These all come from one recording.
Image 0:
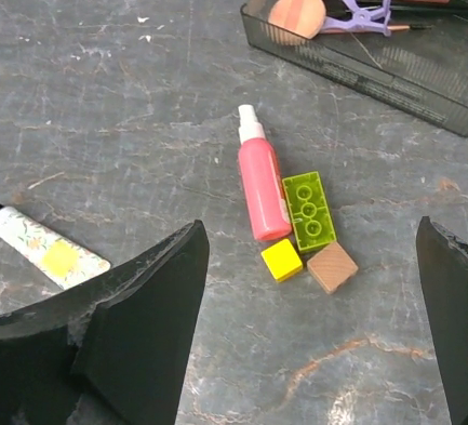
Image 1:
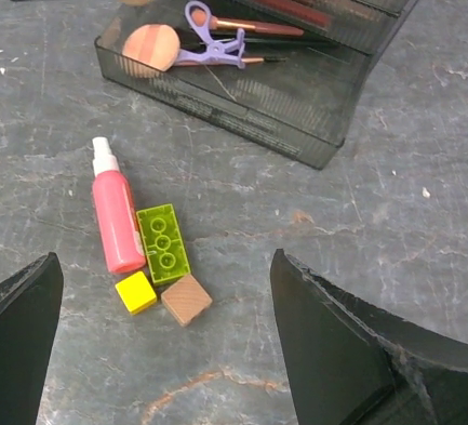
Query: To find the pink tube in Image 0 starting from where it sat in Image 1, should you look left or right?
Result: right
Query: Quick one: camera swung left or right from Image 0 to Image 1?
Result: right
